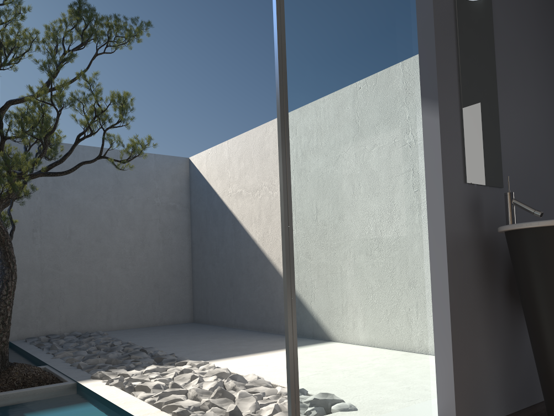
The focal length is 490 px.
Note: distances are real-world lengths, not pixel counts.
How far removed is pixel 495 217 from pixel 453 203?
1.28ft

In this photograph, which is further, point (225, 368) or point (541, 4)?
point (225, 368)

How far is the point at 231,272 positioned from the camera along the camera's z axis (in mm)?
7072

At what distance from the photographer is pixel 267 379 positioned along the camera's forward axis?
357 centimetres

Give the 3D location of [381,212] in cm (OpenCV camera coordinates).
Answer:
(48, 2, 227)

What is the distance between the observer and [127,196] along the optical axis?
7591mm

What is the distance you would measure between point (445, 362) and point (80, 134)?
292cm

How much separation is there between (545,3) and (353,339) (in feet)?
8.70

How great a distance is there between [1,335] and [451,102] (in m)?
3.58

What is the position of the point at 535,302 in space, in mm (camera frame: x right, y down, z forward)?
(1156, 424, 2166)

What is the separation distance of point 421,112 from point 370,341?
1.19m

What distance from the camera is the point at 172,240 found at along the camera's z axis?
26.1ft

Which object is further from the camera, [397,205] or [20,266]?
[20,266]

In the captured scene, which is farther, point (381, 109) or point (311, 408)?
point (381, 109)

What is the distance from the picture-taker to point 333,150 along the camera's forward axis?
2128 millimetres

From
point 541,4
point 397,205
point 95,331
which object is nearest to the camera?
point 397,205

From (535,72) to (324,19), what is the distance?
5.43ft

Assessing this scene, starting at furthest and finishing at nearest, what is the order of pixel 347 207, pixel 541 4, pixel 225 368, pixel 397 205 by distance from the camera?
pixel 225 368 > pixel 541 4 > pixel 397 205 > pixel 347 207

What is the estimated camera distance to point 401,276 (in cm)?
230

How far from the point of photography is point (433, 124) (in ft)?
8.05

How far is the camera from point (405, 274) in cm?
232

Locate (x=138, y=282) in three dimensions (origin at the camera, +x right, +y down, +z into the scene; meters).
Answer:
(-2.15, 1.16, 7.51)

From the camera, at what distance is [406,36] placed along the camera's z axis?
8.31 feet
